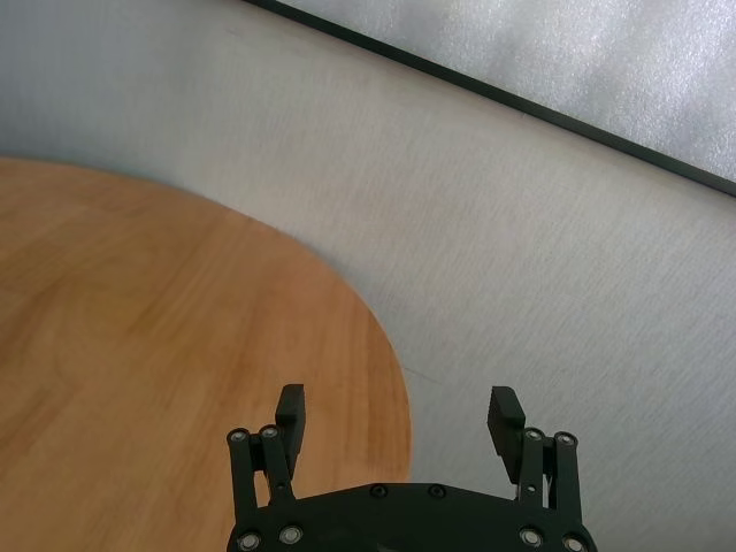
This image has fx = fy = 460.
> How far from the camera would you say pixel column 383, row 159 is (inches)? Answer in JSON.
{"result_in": 20.6}
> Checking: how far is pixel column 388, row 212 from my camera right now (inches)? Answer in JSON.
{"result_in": 21.5}
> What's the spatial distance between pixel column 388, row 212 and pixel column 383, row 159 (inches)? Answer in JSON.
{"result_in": 2.5}
